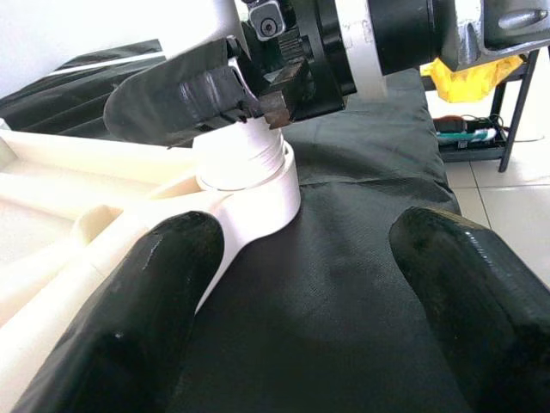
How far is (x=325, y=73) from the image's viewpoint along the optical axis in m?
0.13

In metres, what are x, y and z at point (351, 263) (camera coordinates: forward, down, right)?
(0.179, 0.030, 0.037)

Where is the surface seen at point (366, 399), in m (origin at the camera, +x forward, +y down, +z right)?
(0.131, 0.073, 0.033)

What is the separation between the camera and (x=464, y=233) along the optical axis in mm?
73

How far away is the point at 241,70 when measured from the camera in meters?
0.11

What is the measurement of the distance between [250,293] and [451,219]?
4.77 inches

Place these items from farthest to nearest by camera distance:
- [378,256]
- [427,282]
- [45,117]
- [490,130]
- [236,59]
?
[490,130] → [45,117] → [378,256] → [236,59] → [427,282]

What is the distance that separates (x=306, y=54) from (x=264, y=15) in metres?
0.02

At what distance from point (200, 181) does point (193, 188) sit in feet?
0.03

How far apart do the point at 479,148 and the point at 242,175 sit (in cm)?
97.2

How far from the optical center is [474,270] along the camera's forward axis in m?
0.07

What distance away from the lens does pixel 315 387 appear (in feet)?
0.46

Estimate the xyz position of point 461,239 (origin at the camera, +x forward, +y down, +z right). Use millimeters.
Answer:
(72, 7, 38)

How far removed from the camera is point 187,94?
106mm

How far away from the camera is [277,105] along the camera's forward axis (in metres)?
0.11

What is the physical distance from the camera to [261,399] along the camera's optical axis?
14.0 cm

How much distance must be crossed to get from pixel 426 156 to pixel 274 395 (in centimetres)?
18.1

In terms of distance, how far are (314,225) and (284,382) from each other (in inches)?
3.57

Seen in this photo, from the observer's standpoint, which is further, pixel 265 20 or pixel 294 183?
pixel 294 183

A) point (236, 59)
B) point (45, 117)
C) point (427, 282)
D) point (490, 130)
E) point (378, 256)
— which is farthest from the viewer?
point (490, 130)

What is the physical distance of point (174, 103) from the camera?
107 mm
